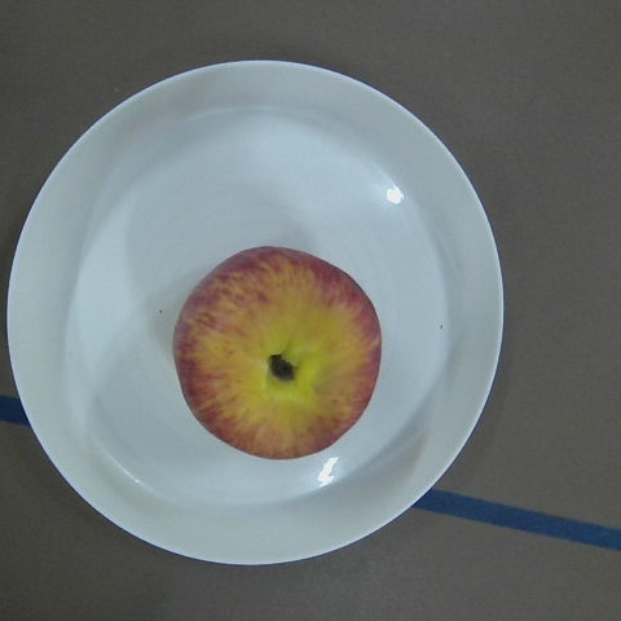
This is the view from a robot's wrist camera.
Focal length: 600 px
<question>Teleop here, how wide is the white plate at (148,194) so I can set the jaws in centimeters? Reply in plain English.</question>
<answer>Width-wise, the white plate at (148,194) comes in at 18.6 centimeters.</answer>
<question>how far away is the apple at (278,353) from the camera in this shot
I need it in centimeters. Reply in plain English.</question>
<answer>The distance from the camera to the apple at (278,353) is 17.9 centimeters.</answer>
